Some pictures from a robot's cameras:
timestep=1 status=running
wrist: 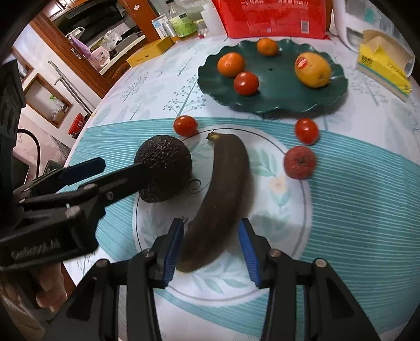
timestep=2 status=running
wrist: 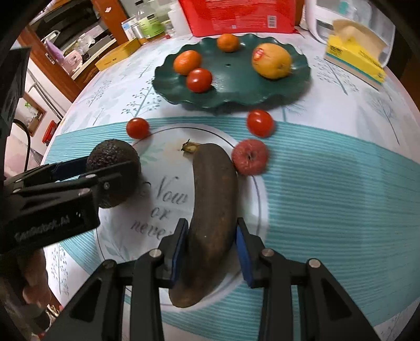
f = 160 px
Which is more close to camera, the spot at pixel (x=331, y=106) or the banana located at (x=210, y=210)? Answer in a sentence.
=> When the spot at pixel (x=331, y=106) and the banana located at (x=210, y=210) are compared by distance to the camera, the closer is the banana located at (x=210, y=210).
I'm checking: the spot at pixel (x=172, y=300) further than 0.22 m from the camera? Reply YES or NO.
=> NO
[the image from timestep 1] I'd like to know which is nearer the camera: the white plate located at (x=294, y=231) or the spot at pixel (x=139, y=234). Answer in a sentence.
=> Between the white plate located at (x=294, y=231) and the spot at pixel (x=139, y=234), the one closer to the camera is the white plate located at (x=294, y=231).
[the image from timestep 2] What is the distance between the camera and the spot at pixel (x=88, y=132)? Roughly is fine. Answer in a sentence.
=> The spot at pixel (x=88, y=132) appears at a camera distance of 0.24 m.
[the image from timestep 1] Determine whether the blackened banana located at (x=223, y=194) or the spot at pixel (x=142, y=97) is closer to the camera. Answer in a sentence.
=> Out of the blackened banana located at (x=223, y=194) and the spot at pixel (x=142, y=97), closest to the camera is the blackened banana located at (x=223, y=194).
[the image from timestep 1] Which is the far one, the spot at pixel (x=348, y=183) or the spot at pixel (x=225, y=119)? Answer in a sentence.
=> Of the spot at pixel (x=348, y=183) and the spot at pixel (x=225, y=119), the one farther from the camera is the spot at pixel (x=225, y=119).
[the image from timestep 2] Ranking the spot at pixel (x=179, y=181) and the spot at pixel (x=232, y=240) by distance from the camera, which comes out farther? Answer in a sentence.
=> Comparing the spot at pixel (x=179, y=181) with the spot at pixel (x=232, y=240), the object at greater depth is the spot at pixel (x=179, y=181).
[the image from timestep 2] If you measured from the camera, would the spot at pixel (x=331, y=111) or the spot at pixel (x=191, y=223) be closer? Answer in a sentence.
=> Of the spot at pixel (x=331, y=111) and the spot at pixel (x=191, y=223), the lower depth value goes to the spot at pixel (x=191, y=223).
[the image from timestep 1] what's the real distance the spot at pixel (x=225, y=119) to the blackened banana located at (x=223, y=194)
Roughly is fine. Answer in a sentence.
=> The vector from the spot at pixel (x=225, y=119) to the blackened banana located at (x=223, y=194) has a length of 0.11 m.
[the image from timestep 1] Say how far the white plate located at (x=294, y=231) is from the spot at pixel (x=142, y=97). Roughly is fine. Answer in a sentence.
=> The real-world distance between the white plate located at (x=294, y=231) and the spot at pixel (x=142, y=97) is approximately 0.37 m.
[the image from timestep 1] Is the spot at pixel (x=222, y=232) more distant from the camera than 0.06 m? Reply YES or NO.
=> YES
